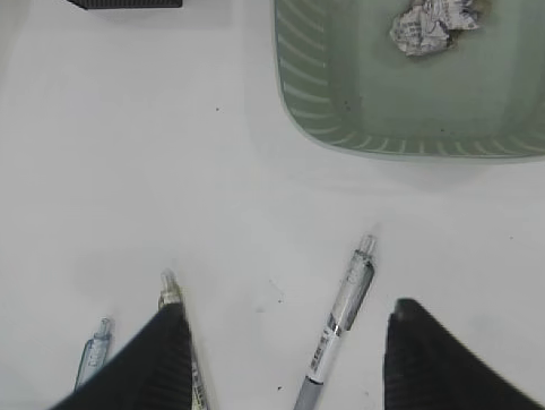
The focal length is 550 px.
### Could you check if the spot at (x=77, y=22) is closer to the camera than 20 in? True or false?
True.

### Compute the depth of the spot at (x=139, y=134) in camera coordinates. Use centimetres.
37.1 cm.

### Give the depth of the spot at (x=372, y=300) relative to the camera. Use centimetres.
34.0 cm.

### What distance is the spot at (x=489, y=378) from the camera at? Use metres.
0.085 m.

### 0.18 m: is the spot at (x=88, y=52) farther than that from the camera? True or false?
True.

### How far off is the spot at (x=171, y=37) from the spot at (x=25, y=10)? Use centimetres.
10.9 cm.

